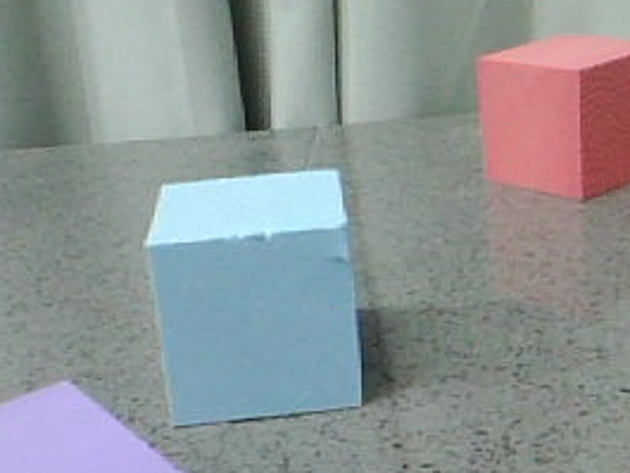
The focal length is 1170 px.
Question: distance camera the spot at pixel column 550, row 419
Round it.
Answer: Judging by eye, the spot at pixel column 550, row 419 is 34 cm from the camera.

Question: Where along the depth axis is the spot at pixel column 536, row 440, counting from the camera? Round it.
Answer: In this image, the depth of the spot at pixel column 536, row 440 is roughly 33 cm.

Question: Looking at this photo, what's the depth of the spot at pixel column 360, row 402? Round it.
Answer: The spot at pixel column 360, row 402 is at a depth of 36 cm.

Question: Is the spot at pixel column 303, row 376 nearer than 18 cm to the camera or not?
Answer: no

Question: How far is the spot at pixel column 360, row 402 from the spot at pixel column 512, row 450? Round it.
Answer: distance from the spot at pixel column 360, row 402 to the spot at pixel column 512, row 450 is roughly 6 cm

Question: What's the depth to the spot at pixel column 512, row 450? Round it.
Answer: Measured from the camera, the spot at pixel column 512, row 450 is 33 cm away.

